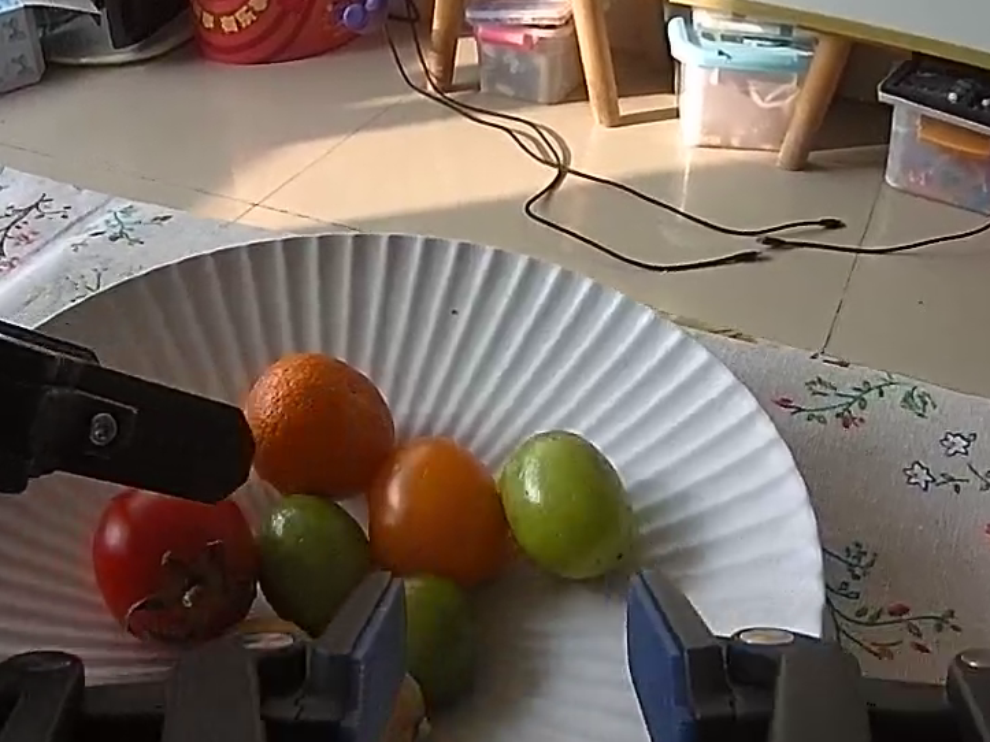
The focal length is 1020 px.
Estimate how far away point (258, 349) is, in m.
0.264
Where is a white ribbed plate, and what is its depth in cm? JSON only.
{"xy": [481, 345], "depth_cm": 26.3}
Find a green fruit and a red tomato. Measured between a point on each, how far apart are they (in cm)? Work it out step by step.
Green fruit: at (564, 500), depth ≈ 20.8 cm
Red tomato: at (177, 567), depth ≈ 18.9 cm
Offset in the image plane ≈ 7.7 cm
Depth offset = 20.8 - 18.9 = 1.9 cm
Distance = √(offset in the image plane² + depth offset²) = √(7.7² + 1.9²) = 7.9 cm
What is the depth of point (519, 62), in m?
1.155
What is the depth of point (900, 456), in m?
0.263
